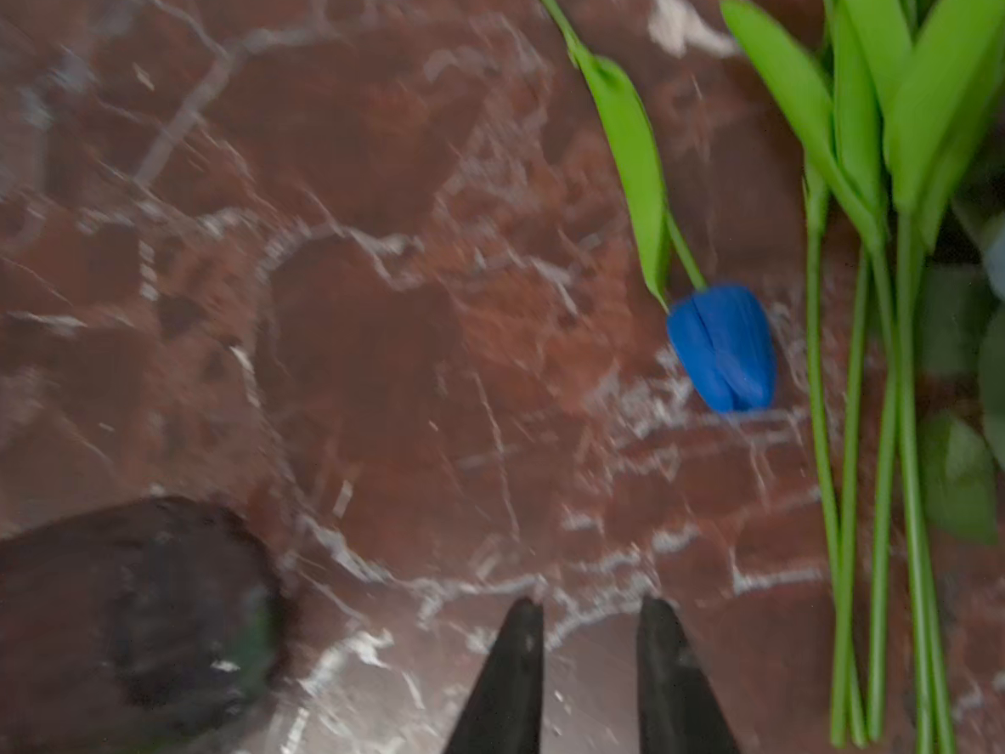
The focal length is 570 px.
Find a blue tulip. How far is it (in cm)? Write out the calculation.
Location: (714, 323)
Edges: (684, 365), (770, 336)
Apparent size = √((770 − 684)² + (365 − 336)²) = 91 px
True size ≈ 3.1 cm
Depth = focal length × true size / apparent size = 570 × 3.1 / 91 = 19.4 cm
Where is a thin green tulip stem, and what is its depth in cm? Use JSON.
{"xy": [844, 663], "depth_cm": 19.7}
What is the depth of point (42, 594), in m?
0.184
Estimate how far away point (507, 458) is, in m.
0.237
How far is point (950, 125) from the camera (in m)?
0.192
